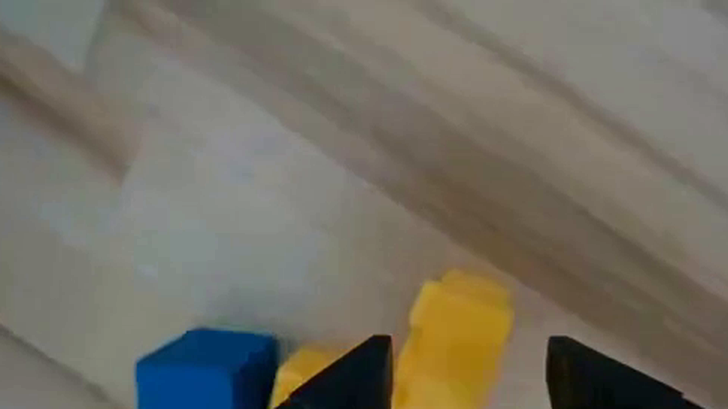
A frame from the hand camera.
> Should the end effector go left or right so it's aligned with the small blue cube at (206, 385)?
left
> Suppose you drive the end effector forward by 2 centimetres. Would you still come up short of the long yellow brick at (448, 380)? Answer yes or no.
no
